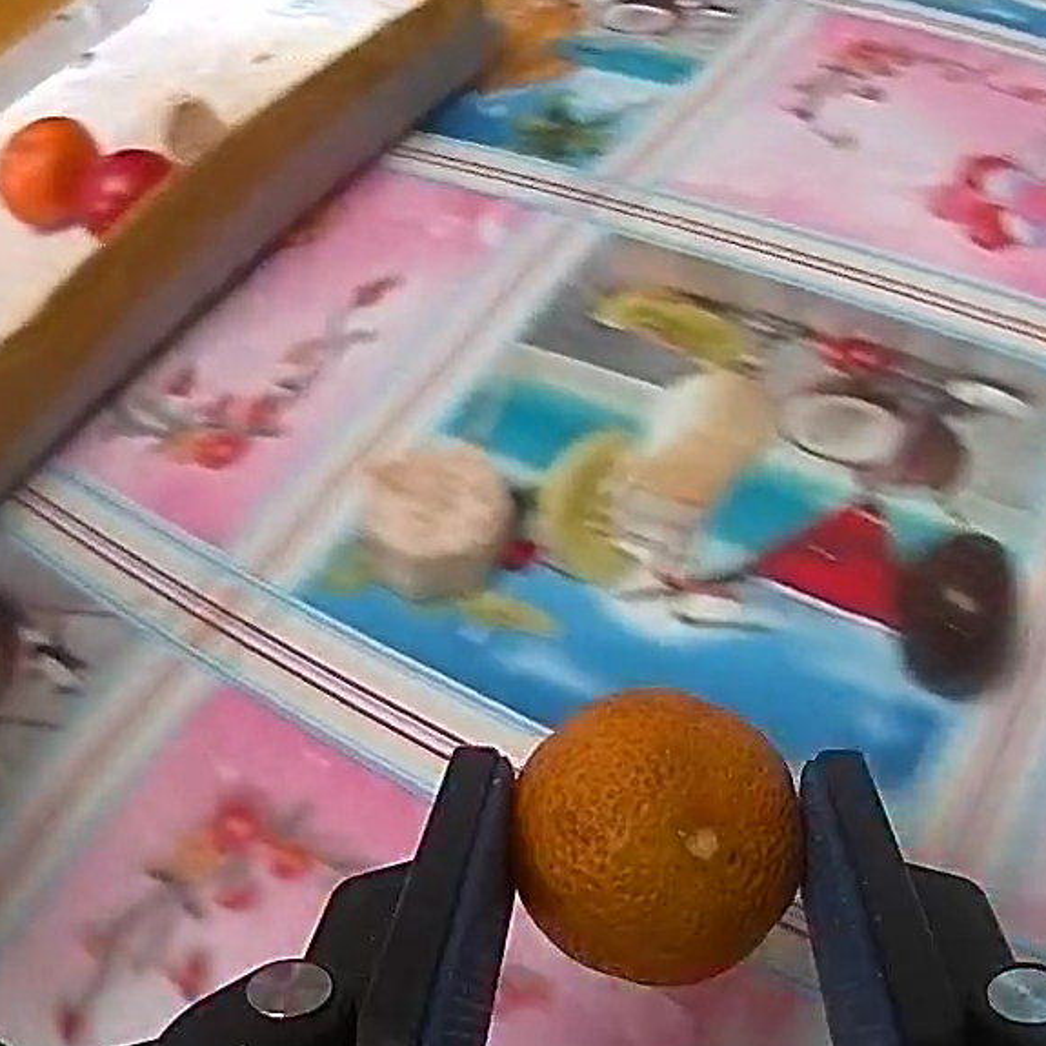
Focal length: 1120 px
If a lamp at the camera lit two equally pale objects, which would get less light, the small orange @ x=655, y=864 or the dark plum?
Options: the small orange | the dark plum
the dark plum
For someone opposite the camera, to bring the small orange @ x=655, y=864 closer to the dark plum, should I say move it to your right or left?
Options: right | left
left
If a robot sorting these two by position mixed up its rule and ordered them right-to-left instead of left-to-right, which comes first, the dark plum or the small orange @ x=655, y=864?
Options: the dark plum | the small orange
the dark plum
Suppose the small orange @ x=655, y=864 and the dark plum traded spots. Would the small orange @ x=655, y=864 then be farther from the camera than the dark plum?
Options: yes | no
yes
